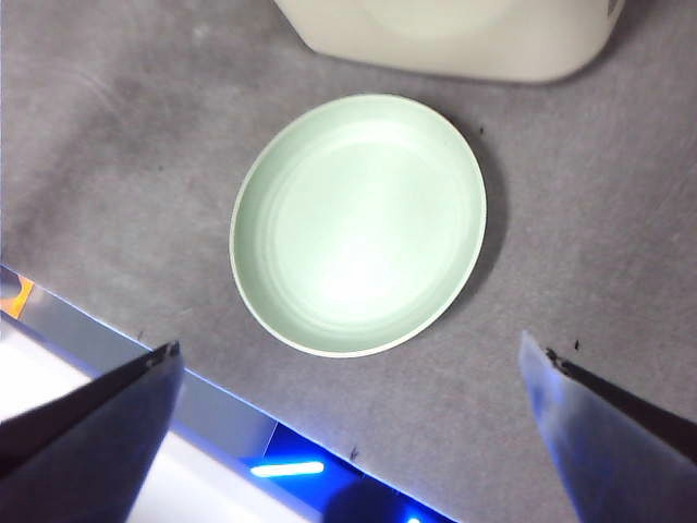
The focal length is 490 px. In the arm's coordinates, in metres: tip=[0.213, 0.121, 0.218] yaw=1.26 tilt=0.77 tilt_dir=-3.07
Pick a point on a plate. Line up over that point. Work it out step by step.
Plate: pixel (356, 229)
Spot straight below the gripper: (464, 399)
Offset right in the image ≈ -0.073 m
Offset up in the image ≈ 0.127 m
Image right, in the arm's axes = (cos(yaw), sin(yaw)) = (cos(1.26), sin(1.26)) = (0.306, 0.952)
Image up, in the arm's axes = (-sin(yaw), cos(yaw)) = (-0.952, 0.306)
Move = offset right × image right + offset up × image up = -0.073 × (0.306, 0.952) + 0.127 × (-0.952, 0.306) = (-0.143, -0.031) m
Goal = tip + move = (0.213, 0.121) + (-0.143, -0.031) = (0.070, 0.090) m
Length of the move = √((-0.143)² + (-0.031)²) = 0.146 m
Lined up to begin with (within 0.02 m)? 0.146 ≥ 0.02, so no
